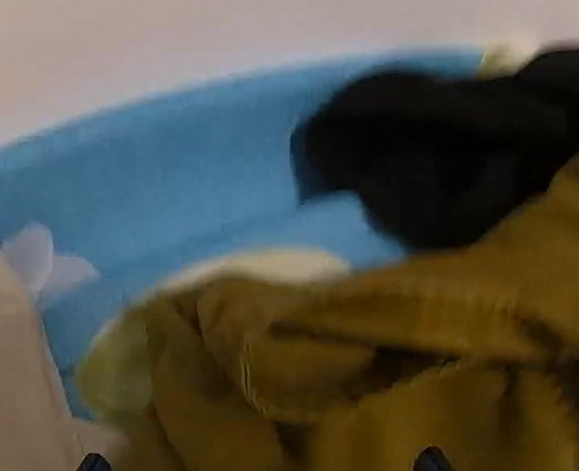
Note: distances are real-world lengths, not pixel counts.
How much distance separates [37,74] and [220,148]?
11.5cm

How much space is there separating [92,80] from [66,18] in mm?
40

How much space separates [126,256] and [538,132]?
0.27 metres

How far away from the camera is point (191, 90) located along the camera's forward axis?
272 mm

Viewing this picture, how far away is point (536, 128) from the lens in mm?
290

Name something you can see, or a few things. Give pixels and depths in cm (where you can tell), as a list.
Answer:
- blue bed sheet (129, 176): 26.7 cm
- large mustard-yellow garment (456, 438)
- black garment (439, 142): 30.1 cm

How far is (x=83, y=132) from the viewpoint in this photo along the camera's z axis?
0.820 ft

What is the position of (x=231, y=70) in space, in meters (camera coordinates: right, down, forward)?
(-0.033, -0.100, 0.279)

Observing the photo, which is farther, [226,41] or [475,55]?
[475,55]

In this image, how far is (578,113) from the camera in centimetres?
30.0

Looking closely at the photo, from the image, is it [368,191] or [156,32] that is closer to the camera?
[156,32]

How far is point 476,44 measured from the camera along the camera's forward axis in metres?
0.35

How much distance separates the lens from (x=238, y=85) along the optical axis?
0.28 m

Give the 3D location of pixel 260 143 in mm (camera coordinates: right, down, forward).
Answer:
(-17, -57, 297)

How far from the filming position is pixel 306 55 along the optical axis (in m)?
0.30

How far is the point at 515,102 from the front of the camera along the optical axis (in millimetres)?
303

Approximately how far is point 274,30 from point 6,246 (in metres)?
0.20
